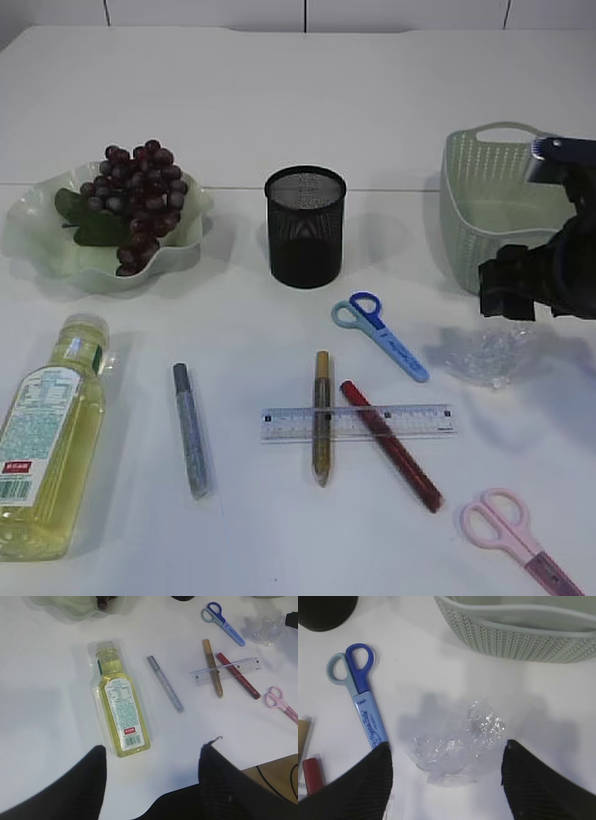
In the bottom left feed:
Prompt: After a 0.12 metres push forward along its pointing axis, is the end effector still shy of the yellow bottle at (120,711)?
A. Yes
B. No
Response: A

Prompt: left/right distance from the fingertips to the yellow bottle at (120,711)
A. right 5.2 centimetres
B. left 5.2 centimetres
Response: B

